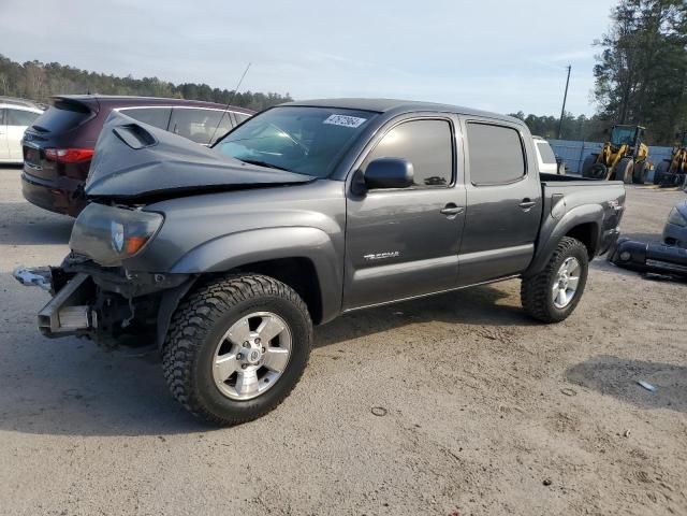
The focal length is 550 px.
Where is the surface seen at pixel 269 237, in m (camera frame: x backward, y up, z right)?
(-3.04, 0.12, -0.41)

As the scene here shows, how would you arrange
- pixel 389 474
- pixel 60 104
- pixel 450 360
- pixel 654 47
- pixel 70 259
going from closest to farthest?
1. pixel 389 474
2. pixel 70 259
3. pixel 450 360
4. pixel 60 104
5. pixel 654 47

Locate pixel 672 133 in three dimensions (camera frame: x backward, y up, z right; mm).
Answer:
(-48344, 10901, 28928)

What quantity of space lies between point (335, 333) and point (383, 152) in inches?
63.7

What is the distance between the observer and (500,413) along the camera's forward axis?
346 cm

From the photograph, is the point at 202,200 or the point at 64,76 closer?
the point at 202,200

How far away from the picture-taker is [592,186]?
533cm

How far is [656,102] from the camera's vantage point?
4875 centimetres

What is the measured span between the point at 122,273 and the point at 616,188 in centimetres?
494

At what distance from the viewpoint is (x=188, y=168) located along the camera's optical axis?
300 centimetres

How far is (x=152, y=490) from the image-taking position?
8.32 ft

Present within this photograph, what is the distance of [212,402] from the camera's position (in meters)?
2.94

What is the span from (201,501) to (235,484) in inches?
7.3

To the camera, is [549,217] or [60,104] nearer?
[549,217]

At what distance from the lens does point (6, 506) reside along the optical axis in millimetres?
2361

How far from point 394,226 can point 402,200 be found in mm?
183

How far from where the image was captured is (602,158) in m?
23.9

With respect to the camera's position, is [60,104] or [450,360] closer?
[450,360]

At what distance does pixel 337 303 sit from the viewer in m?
3.51

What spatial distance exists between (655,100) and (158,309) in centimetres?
5581

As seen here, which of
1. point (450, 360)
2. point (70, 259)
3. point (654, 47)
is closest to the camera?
point (70, 259)

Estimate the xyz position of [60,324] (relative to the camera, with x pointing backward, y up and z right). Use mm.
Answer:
(-2953, -355, -1519)

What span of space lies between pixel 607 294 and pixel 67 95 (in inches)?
279
